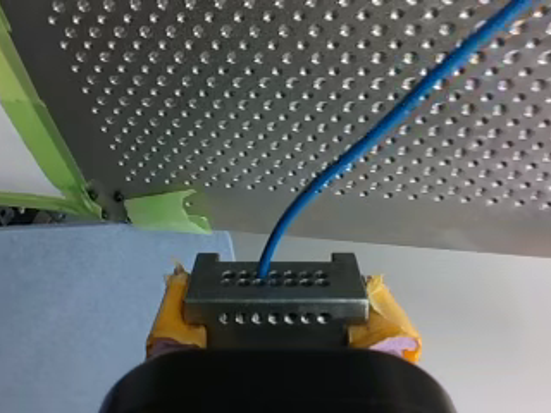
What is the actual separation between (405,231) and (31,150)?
1.175 feet

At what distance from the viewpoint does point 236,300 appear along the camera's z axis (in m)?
0.11

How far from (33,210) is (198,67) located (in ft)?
3.01

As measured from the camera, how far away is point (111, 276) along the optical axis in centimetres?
60.4

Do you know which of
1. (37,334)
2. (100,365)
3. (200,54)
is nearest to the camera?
(200,54)

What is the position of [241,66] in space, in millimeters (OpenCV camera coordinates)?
(-24, -100, 372)

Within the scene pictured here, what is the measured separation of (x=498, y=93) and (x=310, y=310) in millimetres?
287

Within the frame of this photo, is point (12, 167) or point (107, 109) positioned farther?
point (12, 167)

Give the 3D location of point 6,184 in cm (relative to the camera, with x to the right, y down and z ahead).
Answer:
(-28.8, -2.3, 55.2)

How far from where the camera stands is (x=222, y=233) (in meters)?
0.55

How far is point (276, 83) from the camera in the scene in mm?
376

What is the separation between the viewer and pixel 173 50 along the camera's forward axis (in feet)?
1.23

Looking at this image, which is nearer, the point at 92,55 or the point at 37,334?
the point at 92,55

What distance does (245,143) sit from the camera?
0.43 metres

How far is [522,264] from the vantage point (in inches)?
26.66

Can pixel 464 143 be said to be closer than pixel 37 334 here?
Yes

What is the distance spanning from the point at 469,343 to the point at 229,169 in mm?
554

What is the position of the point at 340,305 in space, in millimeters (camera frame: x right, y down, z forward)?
(14, 22, 114)

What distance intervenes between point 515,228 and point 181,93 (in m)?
0.29

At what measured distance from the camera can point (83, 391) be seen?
75.3cm

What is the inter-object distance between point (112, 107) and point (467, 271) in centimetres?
51.5

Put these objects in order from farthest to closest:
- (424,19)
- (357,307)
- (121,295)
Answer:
(121,295) > (424,19) > (357,307)

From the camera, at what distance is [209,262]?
0.13 metres
